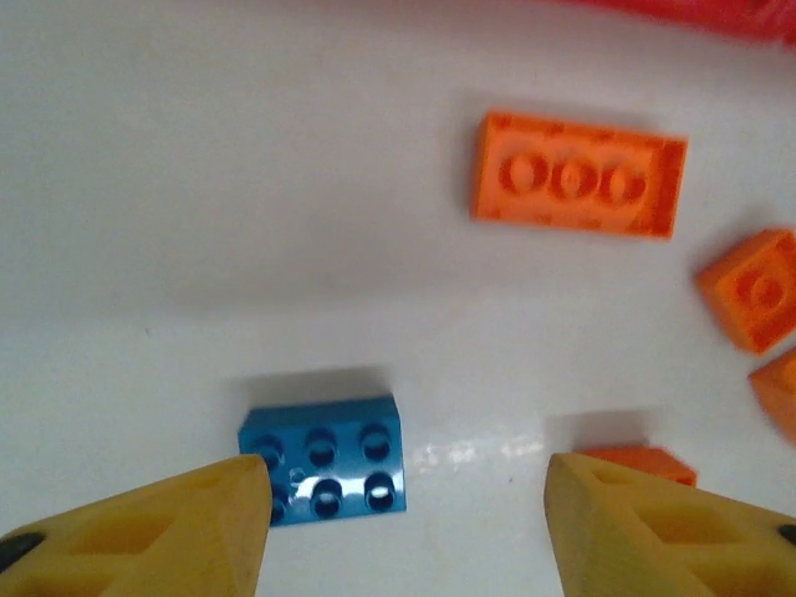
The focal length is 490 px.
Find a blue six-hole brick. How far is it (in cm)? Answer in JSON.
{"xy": [326, 457], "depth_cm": 14.5}
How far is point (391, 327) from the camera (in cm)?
16.1
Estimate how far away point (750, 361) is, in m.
0.18
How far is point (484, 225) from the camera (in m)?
0.16
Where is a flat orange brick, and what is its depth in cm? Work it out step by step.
Pixel: (578, 174)
Edge pixels: (475, 163), (677, 188)
Size in pixels = sqrt((677 - 475)**2 + (188 - 163)**2) = 204 px
Real size ~ 6.5 cm
Distance = focal length * real size / size in pixels = 490 * 6.5 / 204 = 15.6 cm
